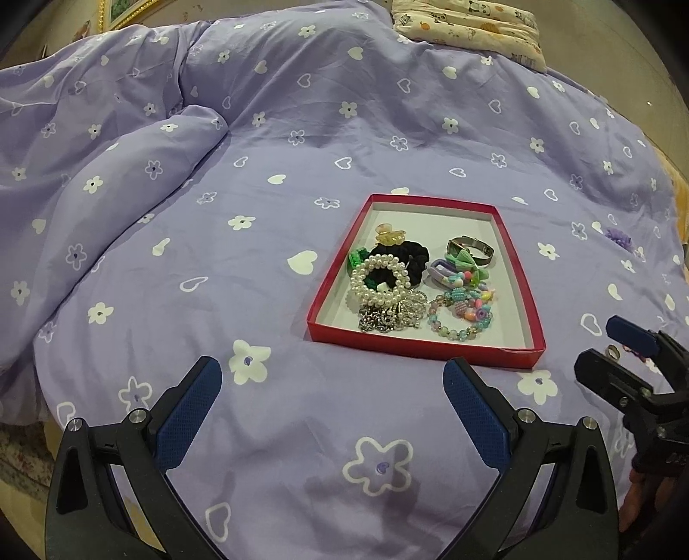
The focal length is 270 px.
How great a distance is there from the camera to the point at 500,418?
0.064 m

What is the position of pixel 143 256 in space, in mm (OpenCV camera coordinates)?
(-299, -43, 344)

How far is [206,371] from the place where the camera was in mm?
95

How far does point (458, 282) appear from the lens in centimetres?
24.9

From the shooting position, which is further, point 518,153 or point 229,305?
point 518,153

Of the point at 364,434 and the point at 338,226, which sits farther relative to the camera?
the point at 338,226

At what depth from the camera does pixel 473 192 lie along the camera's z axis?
43.3cm

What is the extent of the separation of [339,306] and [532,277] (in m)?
0.254

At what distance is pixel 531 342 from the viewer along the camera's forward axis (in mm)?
188

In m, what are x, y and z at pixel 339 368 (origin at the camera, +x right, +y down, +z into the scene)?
(0.006, 0.068, 0.206)

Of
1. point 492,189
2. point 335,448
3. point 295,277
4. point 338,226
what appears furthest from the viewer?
point 492,189

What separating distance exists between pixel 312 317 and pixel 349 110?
20.34 inches

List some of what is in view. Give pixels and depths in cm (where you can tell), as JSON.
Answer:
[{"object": "watch", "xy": [471, 250]}, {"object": "pearl bracelet", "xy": [379, 278]}, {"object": "red tray", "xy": [522, 280], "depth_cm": 23.6}, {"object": "purple bedspread", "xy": [258, 129], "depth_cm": 58.7}]

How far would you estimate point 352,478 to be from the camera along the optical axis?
0.434ft

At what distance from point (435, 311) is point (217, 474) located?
243 millimetres

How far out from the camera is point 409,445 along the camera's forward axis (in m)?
0.142

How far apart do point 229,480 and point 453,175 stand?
1.913ft

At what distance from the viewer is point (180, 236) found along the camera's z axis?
37.9 cm
